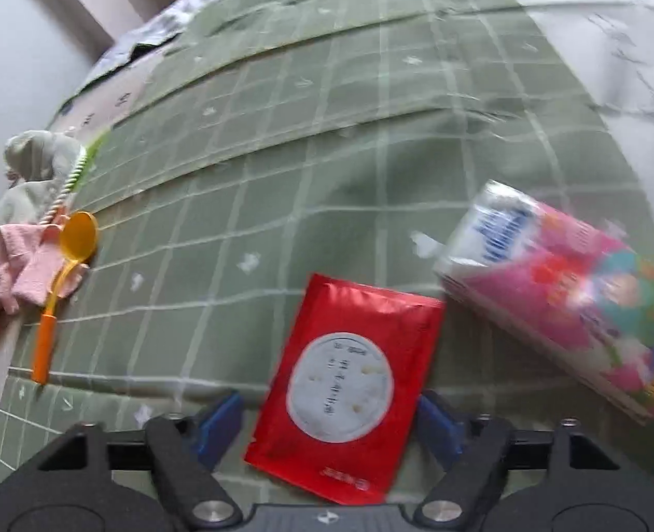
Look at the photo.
direct distance pixel (x=476, y=66)–pixel (x=492, y=9) (mm)	122
estimated depth of pixel (x=492, y=9) (mm)	298
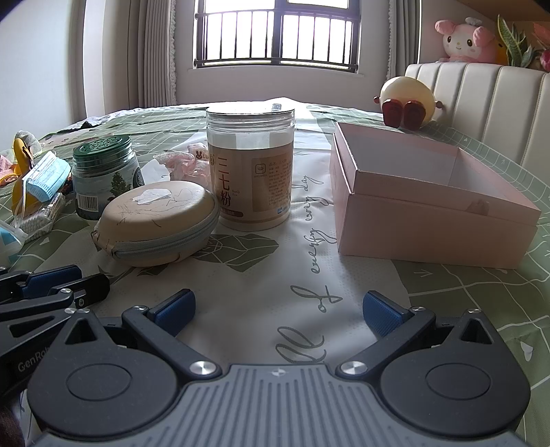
direct distance pixel (x=403, y=63)–pixel (x=236, y=229) (mm)	2136
estimated depth of pixel (x=117, y=58) (mm)	1489
